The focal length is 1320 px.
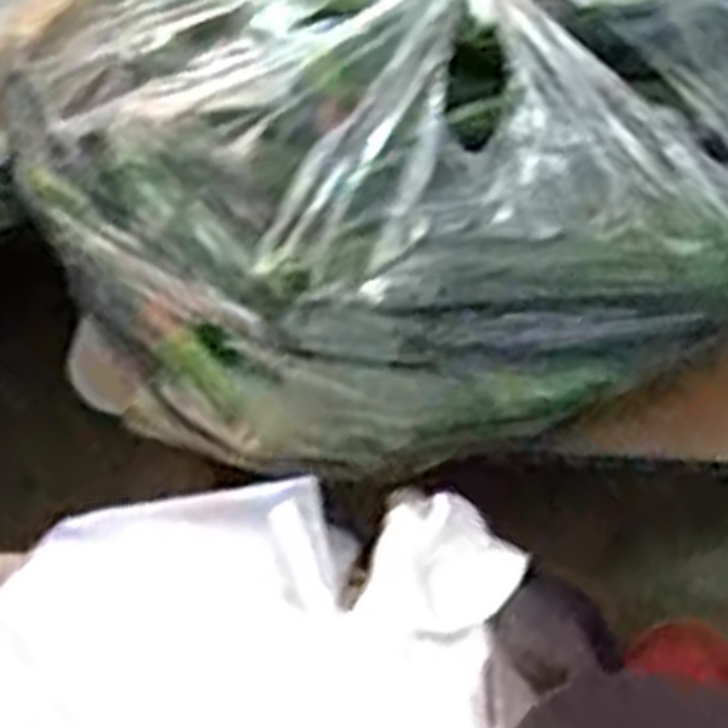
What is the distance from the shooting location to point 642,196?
2.188ft

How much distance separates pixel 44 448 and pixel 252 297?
279 millimetres

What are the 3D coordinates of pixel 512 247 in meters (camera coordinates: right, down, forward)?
(0.072, -0.057, 0.638)

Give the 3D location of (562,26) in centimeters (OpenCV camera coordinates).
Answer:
(10.7, -18.2, 69.8)

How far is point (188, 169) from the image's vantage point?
0.659 metres

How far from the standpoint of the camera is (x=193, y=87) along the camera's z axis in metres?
0.687

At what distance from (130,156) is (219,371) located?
121mm

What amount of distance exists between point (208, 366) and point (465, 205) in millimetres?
163

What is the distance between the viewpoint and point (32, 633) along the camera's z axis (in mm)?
722

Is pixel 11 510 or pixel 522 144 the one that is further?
pixel 11 510

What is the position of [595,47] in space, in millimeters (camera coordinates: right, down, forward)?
(125, -171, 699)

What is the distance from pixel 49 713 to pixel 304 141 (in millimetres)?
325

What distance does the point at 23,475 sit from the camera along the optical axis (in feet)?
2.881

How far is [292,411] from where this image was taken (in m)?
0.701

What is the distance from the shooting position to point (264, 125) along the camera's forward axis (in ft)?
2.162

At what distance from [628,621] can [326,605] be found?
0.380 meters

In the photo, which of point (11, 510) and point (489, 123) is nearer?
point (489, 123)

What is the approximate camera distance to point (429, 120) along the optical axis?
2.168 ft

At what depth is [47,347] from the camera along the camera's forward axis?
87.3cm

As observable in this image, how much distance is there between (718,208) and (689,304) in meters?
0.054
